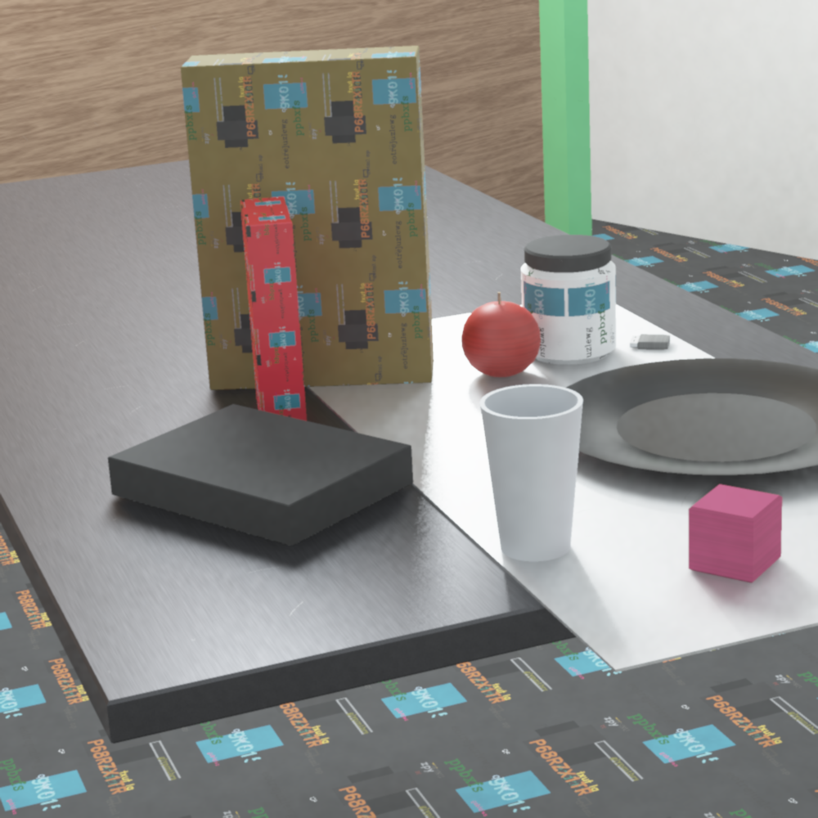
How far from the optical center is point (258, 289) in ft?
4.739

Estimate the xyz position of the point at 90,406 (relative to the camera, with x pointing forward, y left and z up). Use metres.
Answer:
(1.574, 0.267, 0.002)

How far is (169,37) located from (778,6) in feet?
5.280

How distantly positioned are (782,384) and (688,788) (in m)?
1.180

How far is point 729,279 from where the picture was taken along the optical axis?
16.013 feet

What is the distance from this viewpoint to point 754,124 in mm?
5044

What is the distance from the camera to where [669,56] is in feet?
17.027

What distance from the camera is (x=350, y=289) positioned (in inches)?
61.22

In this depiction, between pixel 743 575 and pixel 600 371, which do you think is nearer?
pixel 743 575

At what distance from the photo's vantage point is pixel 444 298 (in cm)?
182.5

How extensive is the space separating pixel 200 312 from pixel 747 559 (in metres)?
0.788

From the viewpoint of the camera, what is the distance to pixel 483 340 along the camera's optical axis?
155.2cm

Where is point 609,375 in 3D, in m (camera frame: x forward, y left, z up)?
(1.530, -0.163, 0.028)

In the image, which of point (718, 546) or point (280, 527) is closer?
point (718, 546)

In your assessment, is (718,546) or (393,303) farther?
(393,303)

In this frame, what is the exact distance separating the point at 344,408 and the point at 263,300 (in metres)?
0.131

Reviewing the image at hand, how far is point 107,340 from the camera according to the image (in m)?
1.748
